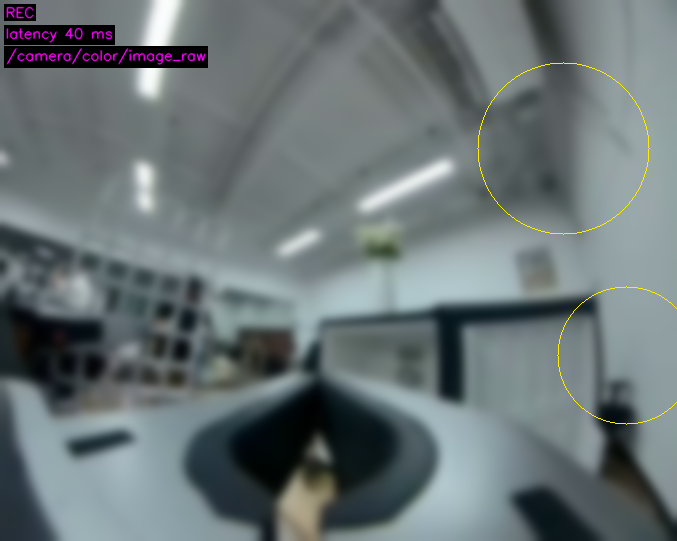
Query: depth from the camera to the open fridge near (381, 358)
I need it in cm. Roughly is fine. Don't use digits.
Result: Seventy centimetres.
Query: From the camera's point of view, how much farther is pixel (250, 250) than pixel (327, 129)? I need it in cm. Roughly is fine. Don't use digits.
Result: Two hundred fifty-eight centimetres.
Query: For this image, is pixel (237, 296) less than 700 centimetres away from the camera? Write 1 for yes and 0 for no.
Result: 1
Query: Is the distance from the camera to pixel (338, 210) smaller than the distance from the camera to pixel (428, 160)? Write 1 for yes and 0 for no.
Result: 0
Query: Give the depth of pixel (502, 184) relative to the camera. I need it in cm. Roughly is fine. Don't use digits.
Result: Two hundred thirty-five centimetres.
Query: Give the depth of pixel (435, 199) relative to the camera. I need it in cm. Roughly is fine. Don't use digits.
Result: Three hundred three centimetres.
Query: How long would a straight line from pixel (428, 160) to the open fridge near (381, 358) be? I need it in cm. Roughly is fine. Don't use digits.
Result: Two hundred fifty-eight centimetres.
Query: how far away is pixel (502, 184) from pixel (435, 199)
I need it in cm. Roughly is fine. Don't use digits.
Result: One hundred one centimetres.
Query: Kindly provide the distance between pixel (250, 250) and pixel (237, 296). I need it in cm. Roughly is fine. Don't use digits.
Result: One hundred thirty-nine centimetres.
